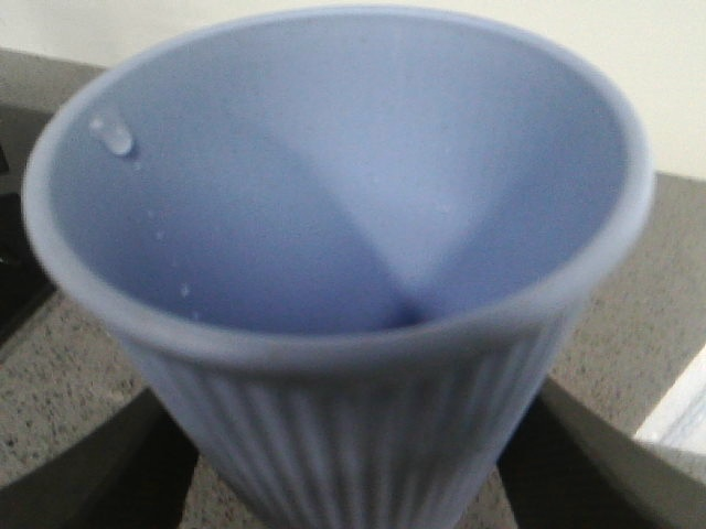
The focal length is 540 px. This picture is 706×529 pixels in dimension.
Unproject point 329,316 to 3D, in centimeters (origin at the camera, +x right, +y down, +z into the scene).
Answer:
(-0.7, 1.7, 14.4)

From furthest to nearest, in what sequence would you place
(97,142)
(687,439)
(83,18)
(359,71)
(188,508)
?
(83,18)
(687,439)
(188,508)
(359,71)
(97,142)

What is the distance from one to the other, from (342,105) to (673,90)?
382mm

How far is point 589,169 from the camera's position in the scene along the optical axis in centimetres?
8.3

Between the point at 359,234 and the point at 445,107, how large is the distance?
3.8 cm

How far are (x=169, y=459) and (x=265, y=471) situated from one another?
0.106 ft

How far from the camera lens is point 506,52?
0.319ft

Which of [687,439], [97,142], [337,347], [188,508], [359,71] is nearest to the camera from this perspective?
[337,347]

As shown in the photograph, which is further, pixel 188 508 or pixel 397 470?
pixel 188 508

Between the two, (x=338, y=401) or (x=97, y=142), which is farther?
(x=97, y=142)

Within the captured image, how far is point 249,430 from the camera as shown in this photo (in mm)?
64

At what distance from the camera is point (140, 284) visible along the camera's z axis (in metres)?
0.094

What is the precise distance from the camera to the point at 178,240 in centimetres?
10.5

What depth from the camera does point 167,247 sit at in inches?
4.04

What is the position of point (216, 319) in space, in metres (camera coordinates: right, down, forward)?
(-0.032, 0.015, 0.121)

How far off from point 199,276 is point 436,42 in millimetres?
67

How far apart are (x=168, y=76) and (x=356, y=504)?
0.077 meters

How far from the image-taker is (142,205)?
0.312 feet

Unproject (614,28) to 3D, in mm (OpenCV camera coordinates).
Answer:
(182, -159, 384)

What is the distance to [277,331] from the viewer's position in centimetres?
13.9

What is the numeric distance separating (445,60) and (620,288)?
0.893ft

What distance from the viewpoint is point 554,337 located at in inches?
2.49

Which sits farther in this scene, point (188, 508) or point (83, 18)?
point (83, 18)
